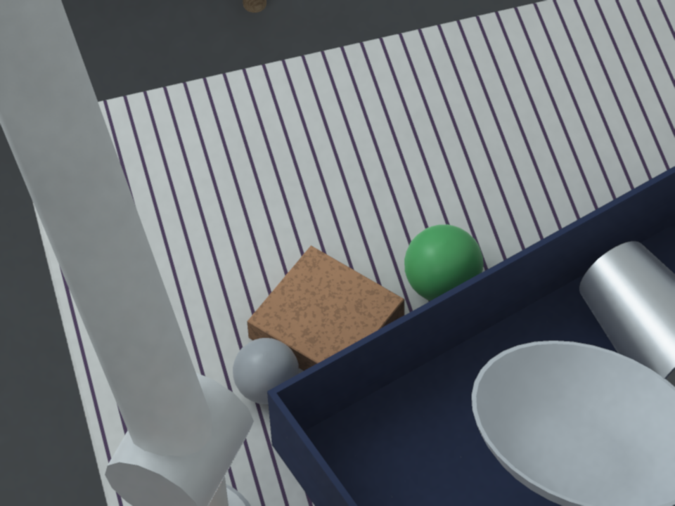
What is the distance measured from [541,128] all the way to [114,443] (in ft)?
1.35

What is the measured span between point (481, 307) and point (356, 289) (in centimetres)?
9.2

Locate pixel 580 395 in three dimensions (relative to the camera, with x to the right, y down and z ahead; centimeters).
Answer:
(16.5, 9.7, 164.0)

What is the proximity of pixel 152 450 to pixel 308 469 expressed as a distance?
18.3 cm

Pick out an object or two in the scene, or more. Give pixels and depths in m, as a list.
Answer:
- bowl [579, 424]: 1.625 m

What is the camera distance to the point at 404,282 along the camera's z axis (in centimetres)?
175.9

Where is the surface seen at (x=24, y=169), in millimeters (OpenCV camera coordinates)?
(-163, -44, 1264)

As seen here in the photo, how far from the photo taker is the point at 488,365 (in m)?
1.60

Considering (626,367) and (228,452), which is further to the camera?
(626,367)

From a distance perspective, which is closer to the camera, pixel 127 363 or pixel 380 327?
pixel 127 363

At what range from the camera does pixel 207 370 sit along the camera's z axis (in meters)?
1.72

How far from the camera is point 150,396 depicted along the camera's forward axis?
142.2cm

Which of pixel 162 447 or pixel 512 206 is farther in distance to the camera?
pixel 512 206

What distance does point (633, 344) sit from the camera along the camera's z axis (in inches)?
65.25

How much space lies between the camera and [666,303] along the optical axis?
165.4 centimetres

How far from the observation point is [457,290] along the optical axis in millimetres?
1666

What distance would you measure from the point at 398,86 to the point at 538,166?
0.423 ft

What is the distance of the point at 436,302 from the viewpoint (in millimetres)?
1661
